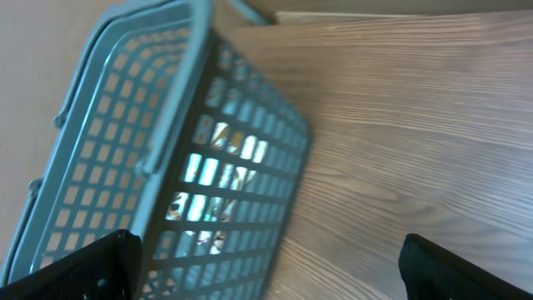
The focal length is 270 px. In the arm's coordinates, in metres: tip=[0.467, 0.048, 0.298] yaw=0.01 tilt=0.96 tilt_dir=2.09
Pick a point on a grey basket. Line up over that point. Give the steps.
Grey basket: at (175, 167)
Going straight down, the gripper lands at: (408, 246)
Offset right in the image: about -0.123 m
Offset up in the image: about 0.059 m
Image right, in the arm's axes = (cos(yaw), sin(yaw)) = (cos(0.01), sin(0.01)) = (1.000, 0.010)
Image up, in the arm's axes = (-sin(yaw), cos(yaw)) = (-0.010, 1.000)
Move = offset right * image right + offset up * image up = -0.123 * (1.000, 0.010) + 0.059 * (-0.010, 1.000) = (-0.124, 0.058) m
Target = tip + move = (0.467, 0.048) + (-0.124, 0.058) = (0.343, 0.106) m
Distance to move = sqrt((-0.124)^2 + 0.058^2) = 0.137 m
Lined up already (within 0.02 m)? 0.137 >= 0.02, so no
